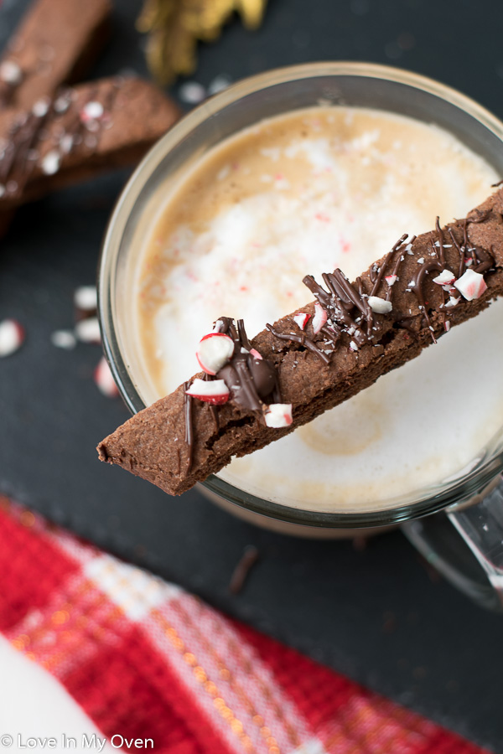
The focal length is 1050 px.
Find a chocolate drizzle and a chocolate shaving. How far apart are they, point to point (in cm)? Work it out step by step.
Chocolate drizzle: pixel (247, 371), depth ≈ 22.3 cm
Chocolate shaving: pixel (189, 426), depth ≈ 22.2 cm
Offset across the image ≈ 1.7 cm
Depth offset = 22.3 - 22.2 = 0.1 cm
Straight-line distance = sqrt(offset across the image^2 + depth offset^2) = sqrt(1.7^2 + 0.1^2) = 1.7 cm
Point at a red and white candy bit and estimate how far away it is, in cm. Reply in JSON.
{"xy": [209, 391], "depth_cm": 22.2}
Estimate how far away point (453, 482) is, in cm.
25.5
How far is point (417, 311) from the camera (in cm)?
22.8
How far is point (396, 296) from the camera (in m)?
0.23
